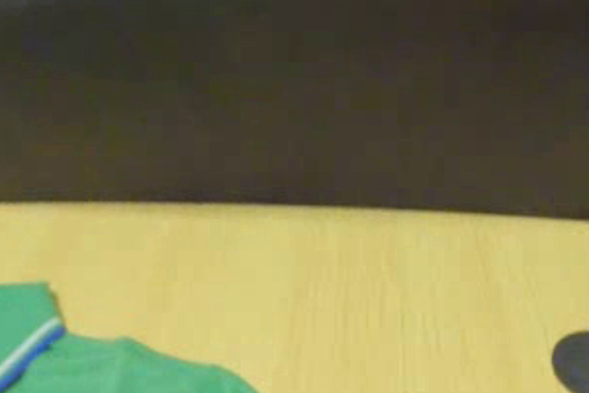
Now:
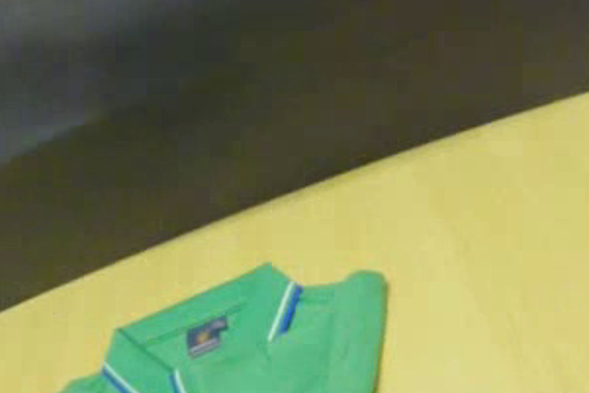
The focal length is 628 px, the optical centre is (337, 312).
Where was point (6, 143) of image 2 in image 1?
out of view
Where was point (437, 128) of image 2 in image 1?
[341, 187]
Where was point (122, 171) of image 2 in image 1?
out of view
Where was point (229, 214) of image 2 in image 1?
[53, 200]
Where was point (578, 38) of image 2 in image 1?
[582, 138]
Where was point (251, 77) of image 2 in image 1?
[120, 35]
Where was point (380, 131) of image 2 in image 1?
[265, 165]
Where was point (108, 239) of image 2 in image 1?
out of view
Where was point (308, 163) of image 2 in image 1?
[160, 172]
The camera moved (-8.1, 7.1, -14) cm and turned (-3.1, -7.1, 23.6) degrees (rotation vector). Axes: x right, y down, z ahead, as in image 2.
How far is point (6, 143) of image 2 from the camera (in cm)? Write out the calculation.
Match in image 1: out of view, so can't triangulate
Depth by eye ~ 45.4 cm
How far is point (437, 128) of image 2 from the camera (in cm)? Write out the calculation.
Match in image 1: (341, 187)
Lens distortion: too large to triangulate
Depth by eye ~ 54.1 cm
